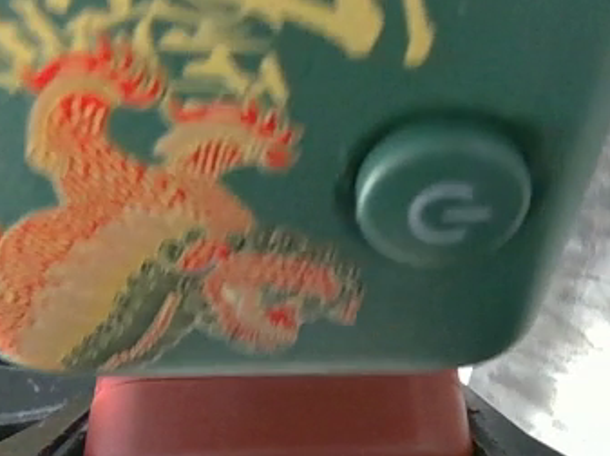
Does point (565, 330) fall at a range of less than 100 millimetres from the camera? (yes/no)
no
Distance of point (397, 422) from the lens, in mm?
The depth is 99 millimetres.
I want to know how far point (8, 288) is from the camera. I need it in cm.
About 6.9 centimetres from the camera.
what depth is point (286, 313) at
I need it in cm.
The camera is 7.2 centimetres from point (286, 313).
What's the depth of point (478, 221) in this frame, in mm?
About 64 millimetres from the camera.
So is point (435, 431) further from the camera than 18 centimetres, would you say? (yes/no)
no
